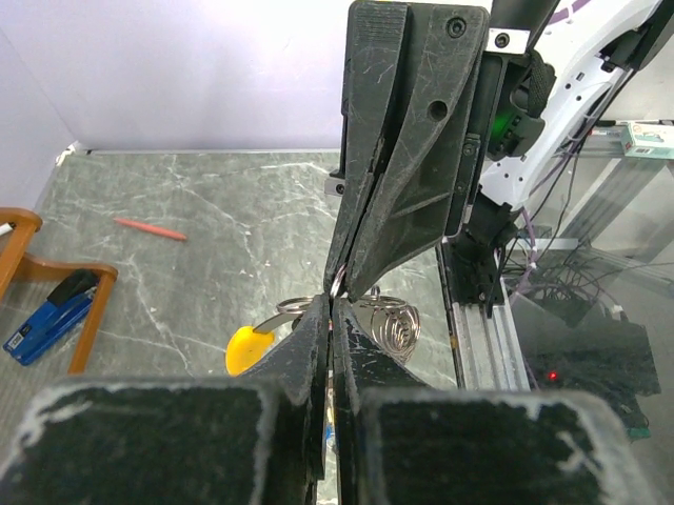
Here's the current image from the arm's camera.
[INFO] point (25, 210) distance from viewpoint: 52.4 cm
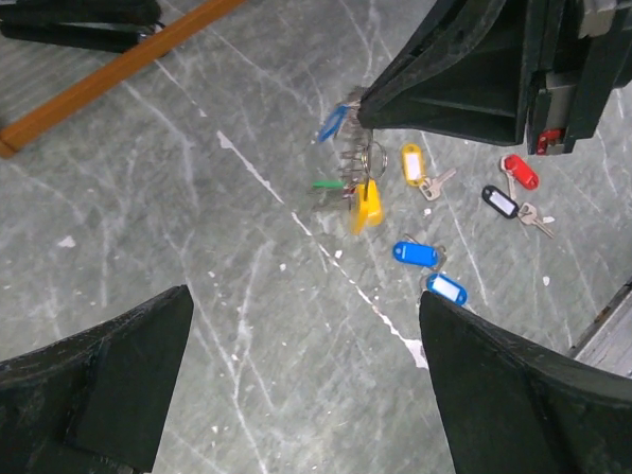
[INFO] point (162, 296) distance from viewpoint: 13.3 cm
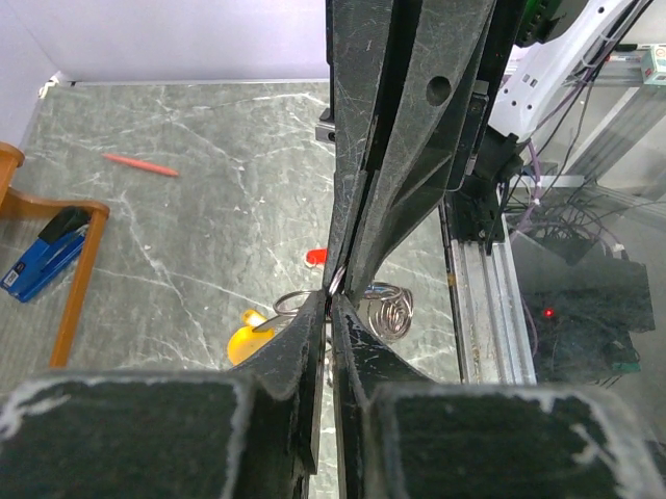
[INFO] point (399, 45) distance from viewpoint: 14.0 cm
